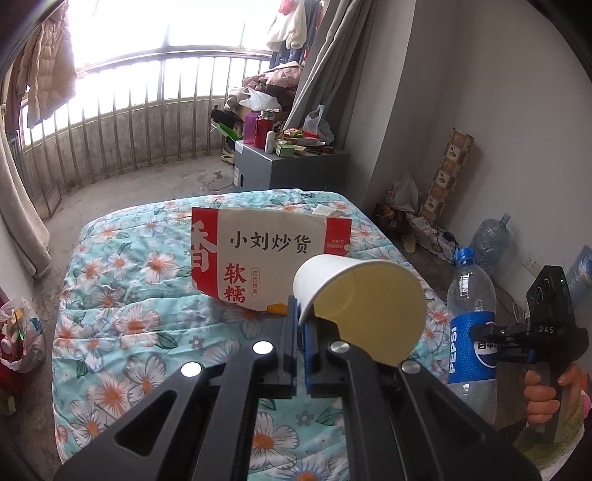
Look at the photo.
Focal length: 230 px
<question>Can you tell if the spot at pixel (128, 113) is more than 0.8 m away from the camera? Yes or no?</question>
<answer>yes</answer>
<question>Relative to the camera, is the spot at pixel (367, 298) farther off than the spot at pixel (281, 411)? Yes or no?</question>
<answer>no</answer>
<question>How far does the spot at pixel (217, 155) lie from the point of view of this shot? Give it in m.</question>
<answer>approx. 2.00 m</answer>
